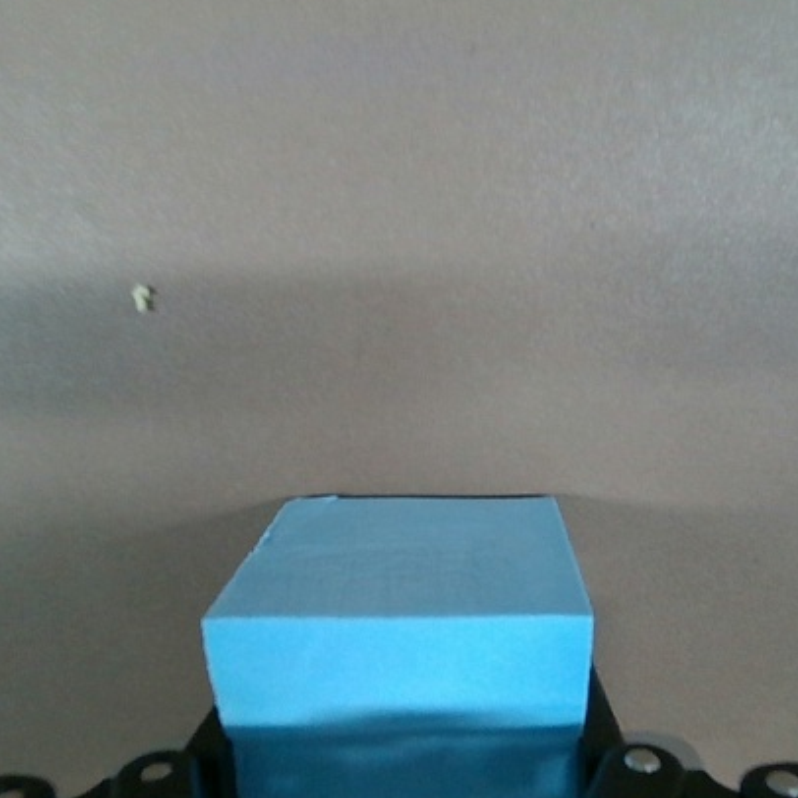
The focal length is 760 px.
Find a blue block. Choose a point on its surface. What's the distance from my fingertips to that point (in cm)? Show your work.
Where the fingertips would meet: pixel (418, 690), depth: about 16.4 cm
Blue block: pixel (396, 641), depth: about 12.0 cm
Forward = object depth - fingertip depth = 12.0 - 16.4 = -4.4 cm
Right of the fingertips: about -0.1 cm
Down from the fingertips: about -2.4 cm
Distance = sqrt(forward^2 + right^2 + down^2) = sqrt((-4.4)^2 + (-0.1)^2 + (-2.4)^2) = 5.0 cm
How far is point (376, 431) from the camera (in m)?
0.175
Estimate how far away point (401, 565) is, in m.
0.137
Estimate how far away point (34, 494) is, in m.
0.176
